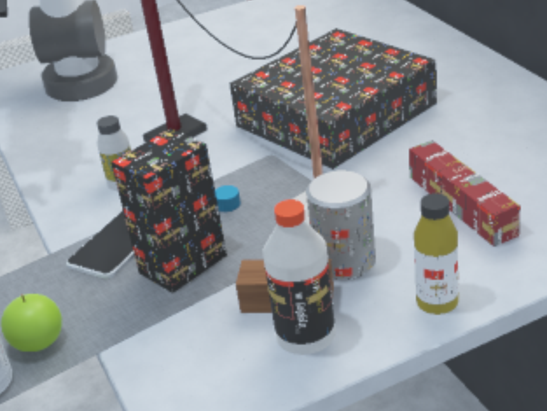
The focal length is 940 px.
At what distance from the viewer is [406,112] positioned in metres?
1.372

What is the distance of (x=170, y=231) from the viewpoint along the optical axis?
1.078m

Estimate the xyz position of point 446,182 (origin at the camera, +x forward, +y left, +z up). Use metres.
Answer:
(1.169, -0.217, 0.028)

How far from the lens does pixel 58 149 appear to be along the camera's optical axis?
1.437m

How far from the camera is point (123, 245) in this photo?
119.5cm

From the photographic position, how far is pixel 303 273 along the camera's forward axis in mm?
943

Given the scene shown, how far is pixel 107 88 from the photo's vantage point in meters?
1.576

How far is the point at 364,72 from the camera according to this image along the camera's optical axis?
53.85 inches

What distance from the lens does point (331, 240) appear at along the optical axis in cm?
106.5

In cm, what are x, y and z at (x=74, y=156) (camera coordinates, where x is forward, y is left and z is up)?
(141.4, 29.6, 7.3)

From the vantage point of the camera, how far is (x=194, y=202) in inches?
42.95
